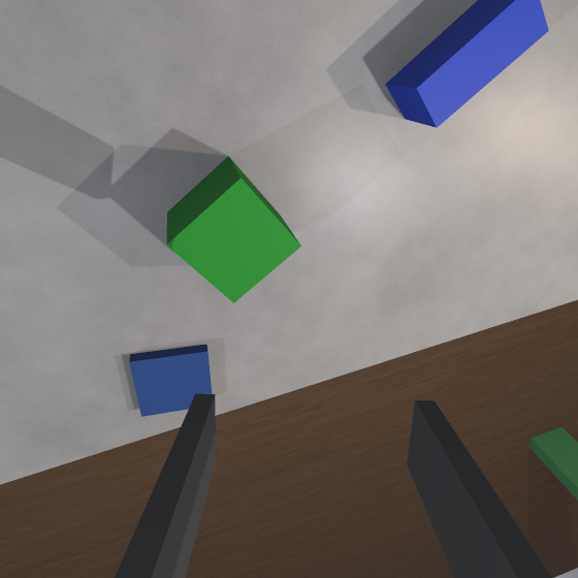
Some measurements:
Depth to the block at (466, 58), please. In centimeters, please.

19.1 cm

Is the separation between the cube at (229, 231) and the camera under 24 cm?

yes

What is the depth value of point (475, 103) (centimeters)?

23.9 cm

is the tile at (170, 378) closer than 50 cm to the camera

yes

